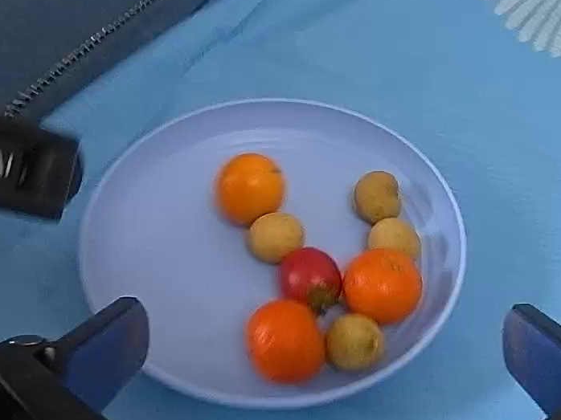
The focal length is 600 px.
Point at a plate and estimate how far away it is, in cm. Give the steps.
Position in the image: (426, 207)
Endpoints: (77, 247), (465, 261)
Apparent size = √((465 - 77)² + (261 - 247)²) = 388 px
Real size ≈ 19.0 cm
Distance = focal length · real size / apparent size = 600 · 19.0 / 388 = 29.4 cm
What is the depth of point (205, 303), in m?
0.284
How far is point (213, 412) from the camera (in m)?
0.247
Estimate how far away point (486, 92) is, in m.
0.412
